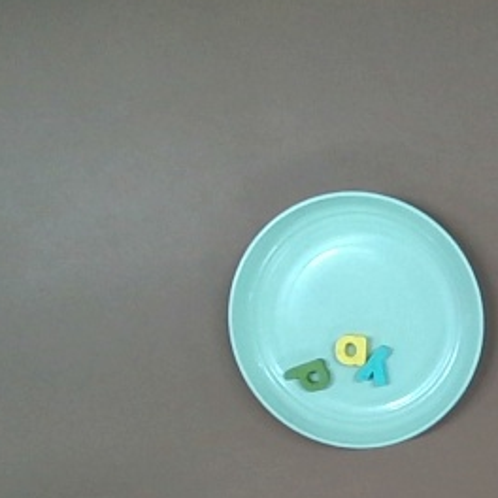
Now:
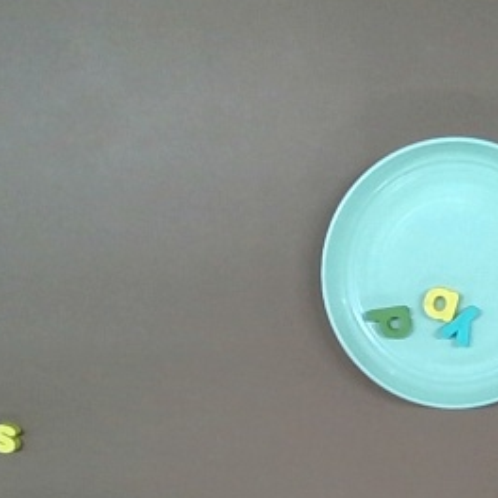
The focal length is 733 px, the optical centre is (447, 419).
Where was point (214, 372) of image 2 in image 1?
[163, 455]
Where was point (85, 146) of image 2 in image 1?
[3, 274]
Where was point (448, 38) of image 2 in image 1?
[301, 104]
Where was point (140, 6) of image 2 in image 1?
[22, 140]
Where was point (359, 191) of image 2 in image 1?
[249, 263]
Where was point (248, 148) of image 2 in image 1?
[145, 244]
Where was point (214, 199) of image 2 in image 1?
[126, 297]
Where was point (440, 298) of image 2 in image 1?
[350, 345]
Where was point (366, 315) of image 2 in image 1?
[286, 375]
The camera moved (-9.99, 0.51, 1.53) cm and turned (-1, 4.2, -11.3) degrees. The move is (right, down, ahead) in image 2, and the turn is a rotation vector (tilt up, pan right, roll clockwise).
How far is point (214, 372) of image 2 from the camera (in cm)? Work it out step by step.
In image 1: (163, 455)
Lens distortion: small
Corrected for the turn = (163, 455) rotated by (1, -4.2, 11.3) degrees = (99, 380)
Disparity in x = 99 - 214 = -115 px
Pixels from centre = 99 - 447 = -348 px
Depth = (focal length × move right - pixels from centre × move ahead) / disparity = (733 × (-9.99) - (-348) × 1.53) / (-115) = (-7322.67 - (-532.44)) / (-115) = -6790.23 / (-115) = 59.0 cm
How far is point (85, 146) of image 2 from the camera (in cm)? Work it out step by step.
In image 1: (3, 274)
Lens distortion: too large to triangulate
Depth ≈ 54.3 cm
